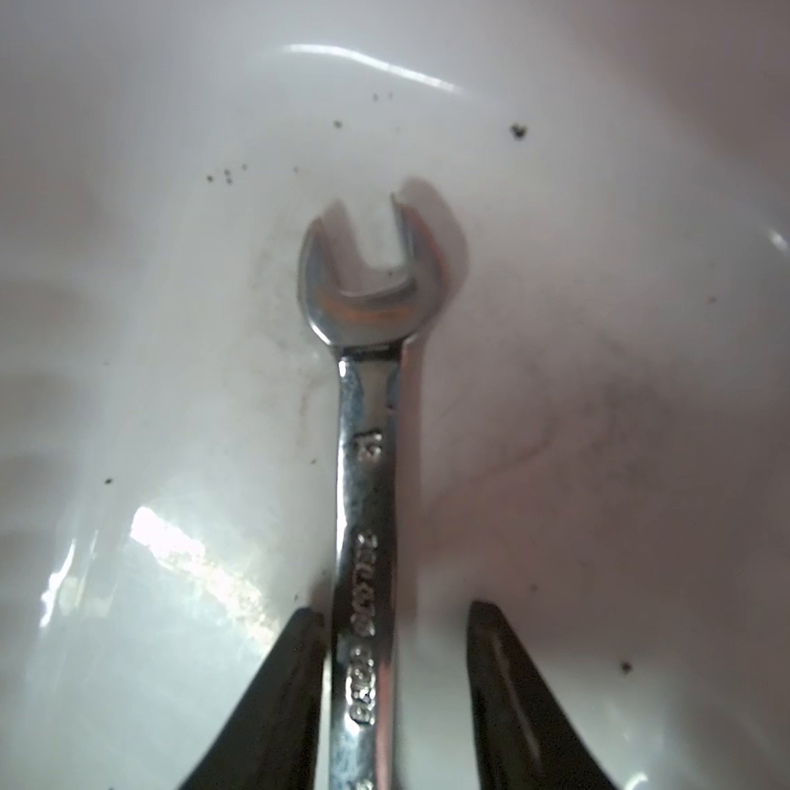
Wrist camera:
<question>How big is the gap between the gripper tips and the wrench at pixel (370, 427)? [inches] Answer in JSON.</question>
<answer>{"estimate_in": 1.7}</answer>
